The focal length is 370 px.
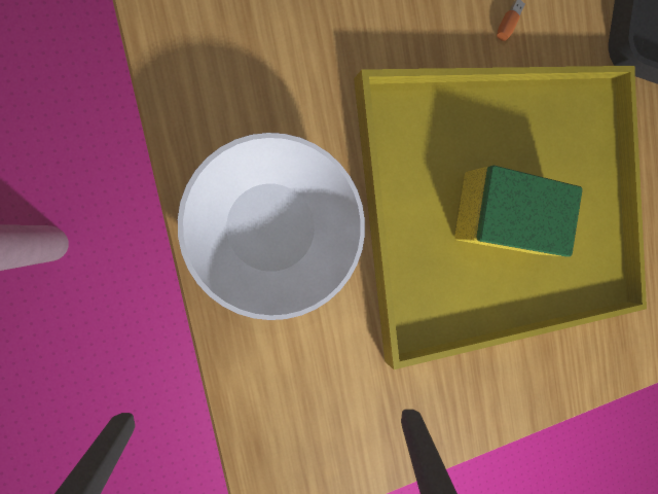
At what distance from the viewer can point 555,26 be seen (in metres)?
0.318

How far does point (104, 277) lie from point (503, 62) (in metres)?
1.009

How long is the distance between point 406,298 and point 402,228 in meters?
0.055

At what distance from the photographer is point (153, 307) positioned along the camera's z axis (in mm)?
999

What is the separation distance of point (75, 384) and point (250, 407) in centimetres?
94.9

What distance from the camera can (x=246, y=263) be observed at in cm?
25.5

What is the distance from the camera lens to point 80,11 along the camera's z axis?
92.3cm

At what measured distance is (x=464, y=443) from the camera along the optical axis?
313 millimetres

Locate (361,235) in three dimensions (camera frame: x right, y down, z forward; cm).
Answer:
(2.1, -0.8, 24.4)

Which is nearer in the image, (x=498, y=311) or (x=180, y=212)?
(x=180, y=212)

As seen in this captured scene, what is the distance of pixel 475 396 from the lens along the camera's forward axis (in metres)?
0.314

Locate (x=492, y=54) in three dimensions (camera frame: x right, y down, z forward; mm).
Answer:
(134, -158, 303)

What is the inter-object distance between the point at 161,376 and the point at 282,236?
3.070ft

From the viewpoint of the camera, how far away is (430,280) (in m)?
0.294

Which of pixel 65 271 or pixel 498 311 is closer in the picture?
pixel 498 311

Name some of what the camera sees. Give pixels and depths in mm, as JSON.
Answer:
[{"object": "sponge", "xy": [518, 211], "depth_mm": 273}, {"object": "tray", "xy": [512, 133], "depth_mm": 308}, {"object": "plug", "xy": [510, 21], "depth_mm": 294}, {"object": "bowl", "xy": [270, 226], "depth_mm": 258}]

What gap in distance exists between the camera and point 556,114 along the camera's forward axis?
319 mm

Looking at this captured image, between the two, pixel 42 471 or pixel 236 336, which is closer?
pixel 236 336
